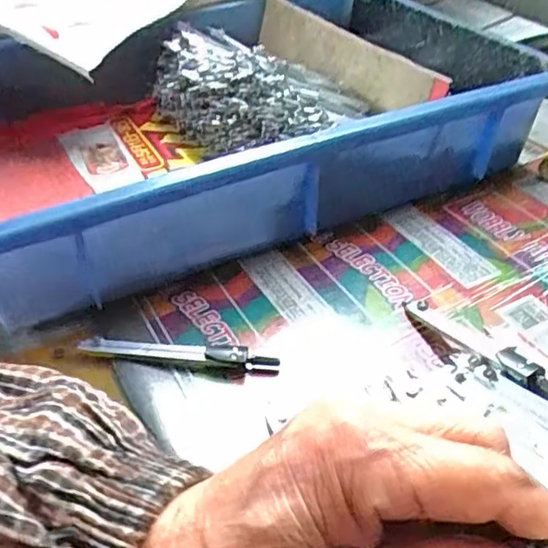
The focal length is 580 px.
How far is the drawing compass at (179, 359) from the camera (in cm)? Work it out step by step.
Edges: (78, 350), (280, 361)
True span ≈ 11.3 cm
Span in the image = √((280 - 78)² + (361 - 350)²) = 202 px
Depth = focal length × true span / span in the image = 580 × 11.3 / 202 = 32.4 cm
